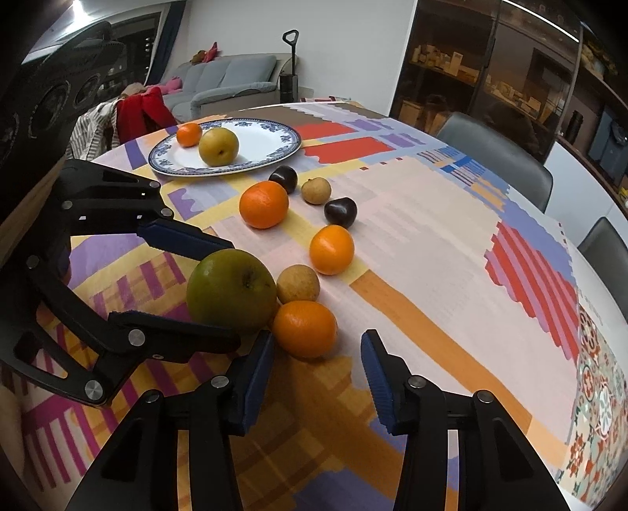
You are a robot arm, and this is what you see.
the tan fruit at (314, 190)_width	3 centimetres
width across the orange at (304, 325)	3 centimetres
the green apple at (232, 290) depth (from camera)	11 centimetres
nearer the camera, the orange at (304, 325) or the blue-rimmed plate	the orange
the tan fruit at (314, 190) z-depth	21 centimetres
